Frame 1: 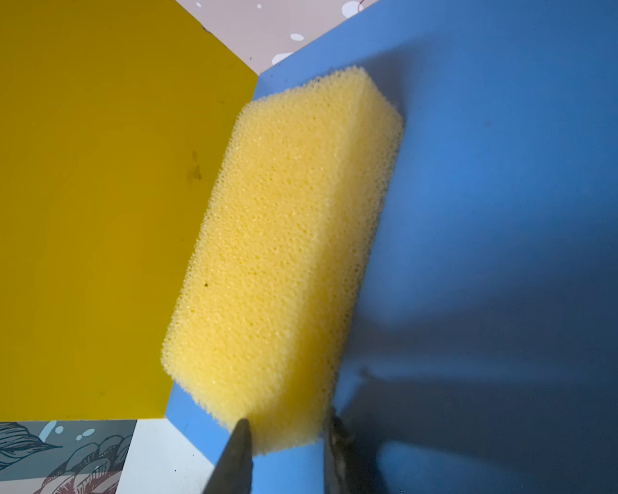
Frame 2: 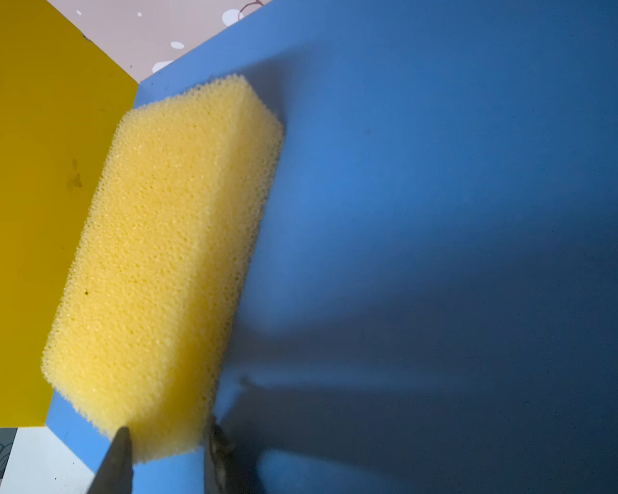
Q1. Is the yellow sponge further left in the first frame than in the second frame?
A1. No

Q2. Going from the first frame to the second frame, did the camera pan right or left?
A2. Right

